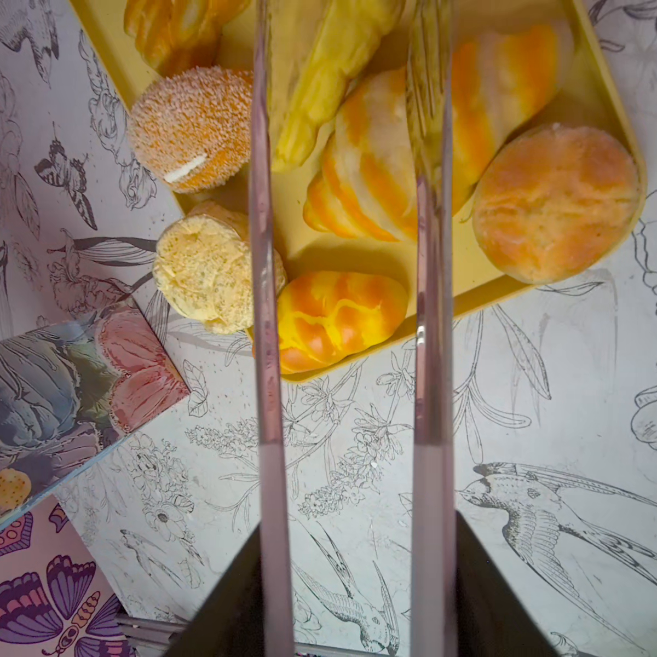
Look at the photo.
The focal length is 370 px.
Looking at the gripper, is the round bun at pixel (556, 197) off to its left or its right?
Right.
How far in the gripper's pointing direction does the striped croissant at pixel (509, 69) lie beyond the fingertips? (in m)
~0.124 m.
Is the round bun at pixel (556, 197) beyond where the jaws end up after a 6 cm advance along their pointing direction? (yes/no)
Yes.
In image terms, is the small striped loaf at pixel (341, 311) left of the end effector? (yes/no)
Yes.
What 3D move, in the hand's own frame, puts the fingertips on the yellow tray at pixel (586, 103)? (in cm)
10.1 cm right, then 9.6 cm up, then 13.2 cm forward.
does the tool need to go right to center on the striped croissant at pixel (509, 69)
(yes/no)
Yes.
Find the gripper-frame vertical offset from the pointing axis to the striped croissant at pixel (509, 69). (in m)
0.108 m up.
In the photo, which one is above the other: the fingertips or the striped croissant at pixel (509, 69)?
The striped croissant at pixel (509, 69).
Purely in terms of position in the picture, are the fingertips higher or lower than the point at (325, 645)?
Higher.
